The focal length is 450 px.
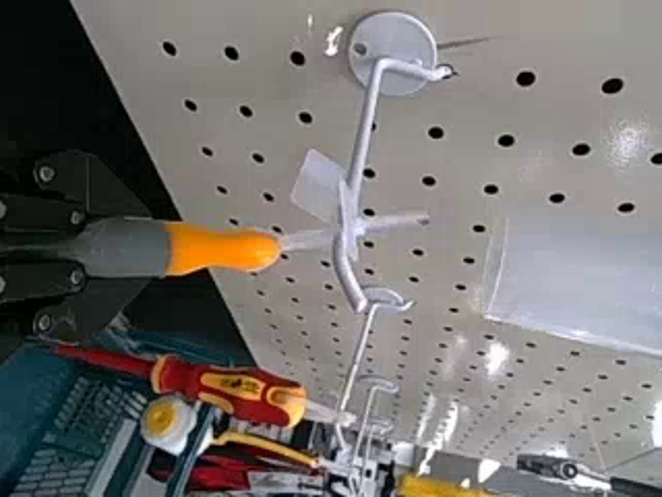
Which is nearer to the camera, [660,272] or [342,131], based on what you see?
[660,272]

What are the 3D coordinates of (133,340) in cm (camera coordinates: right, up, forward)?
(-20.3, -9.5, 46.0)

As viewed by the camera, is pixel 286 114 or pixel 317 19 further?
pixel 286 114

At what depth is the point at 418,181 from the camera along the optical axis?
0.214m

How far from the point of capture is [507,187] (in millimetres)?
203

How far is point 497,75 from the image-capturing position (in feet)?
0.533

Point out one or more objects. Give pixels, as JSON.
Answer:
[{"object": "hook", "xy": [348, 232]}]

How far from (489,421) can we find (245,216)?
34.6 cm

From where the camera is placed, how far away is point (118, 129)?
0.245m

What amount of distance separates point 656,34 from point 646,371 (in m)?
0.248

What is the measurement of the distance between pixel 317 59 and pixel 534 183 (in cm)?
10.8

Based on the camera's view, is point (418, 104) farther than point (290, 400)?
No

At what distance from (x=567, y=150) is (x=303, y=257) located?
168 millimetres

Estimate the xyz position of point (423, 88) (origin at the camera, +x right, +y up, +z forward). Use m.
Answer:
(0.036, 0.063, 0.174)

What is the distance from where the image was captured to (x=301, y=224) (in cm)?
26.6

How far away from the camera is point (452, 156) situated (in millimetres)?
197

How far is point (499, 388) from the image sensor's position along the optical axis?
386mm

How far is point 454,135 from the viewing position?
0.619ft
